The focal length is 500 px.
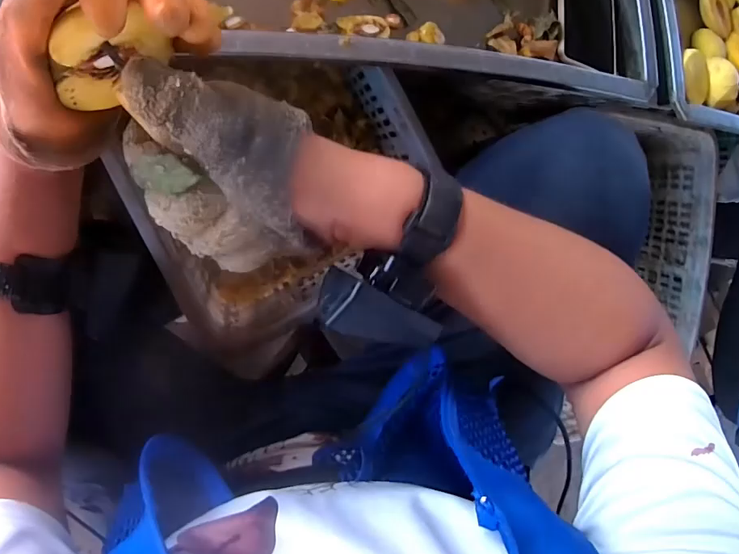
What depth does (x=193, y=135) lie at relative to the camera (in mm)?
211

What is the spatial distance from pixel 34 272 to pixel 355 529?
0.243m

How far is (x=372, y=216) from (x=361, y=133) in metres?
0.497

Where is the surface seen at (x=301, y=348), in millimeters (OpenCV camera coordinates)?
(-86, 93, 637)

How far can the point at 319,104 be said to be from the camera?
651 mm

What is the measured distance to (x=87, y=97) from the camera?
21.2cm

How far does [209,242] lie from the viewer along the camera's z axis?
0.826 ft

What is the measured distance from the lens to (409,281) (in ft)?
0.869

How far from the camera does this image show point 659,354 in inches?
12.12

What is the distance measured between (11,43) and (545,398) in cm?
48.9

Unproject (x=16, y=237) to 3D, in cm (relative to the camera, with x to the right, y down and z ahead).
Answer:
(-20.1, -1.8, 23.2)

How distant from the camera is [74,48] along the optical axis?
18.3 centimetres

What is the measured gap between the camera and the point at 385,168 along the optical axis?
0.842 ft

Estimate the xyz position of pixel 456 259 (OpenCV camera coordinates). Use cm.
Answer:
(4.9, -0.9, 27.7)

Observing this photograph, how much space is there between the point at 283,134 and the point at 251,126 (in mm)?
16

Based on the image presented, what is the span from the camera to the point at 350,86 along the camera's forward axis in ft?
2.263
